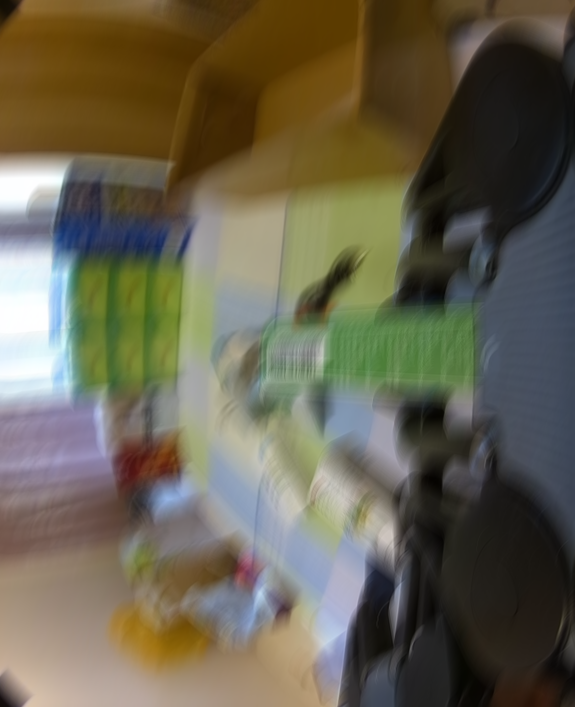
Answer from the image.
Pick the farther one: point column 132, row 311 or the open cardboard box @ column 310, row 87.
Point column 132, row 311.
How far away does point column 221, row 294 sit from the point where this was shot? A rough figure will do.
~0.54 meters.
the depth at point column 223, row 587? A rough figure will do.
~1.03 meters.
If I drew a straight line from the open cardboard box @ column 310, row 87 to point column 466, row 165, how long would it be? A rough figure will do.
~0.43 meters.
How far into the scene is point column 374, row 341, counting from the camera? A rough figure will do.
~0.11 meters.
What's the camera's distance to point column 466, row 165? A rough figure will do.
~0.06 meters.
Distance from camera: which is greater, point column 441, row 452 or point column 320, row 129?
Point column 320, row 129.
